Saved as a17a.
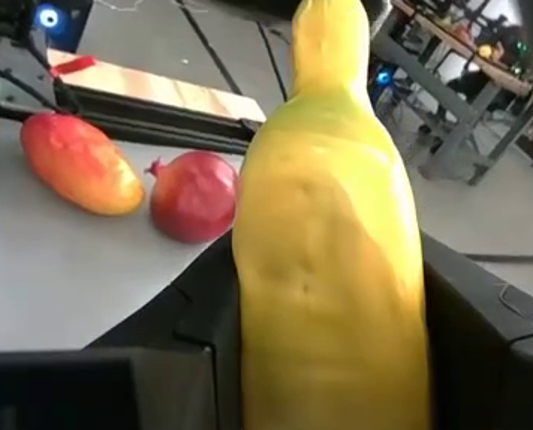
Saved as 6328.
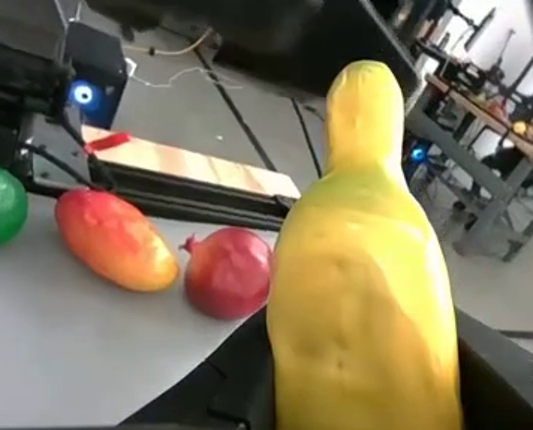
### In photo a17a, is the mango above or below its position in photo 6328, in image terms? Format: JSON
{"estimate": "above"}

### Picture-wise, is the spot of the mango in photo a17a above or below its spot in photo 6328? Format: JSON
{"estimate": "above"}

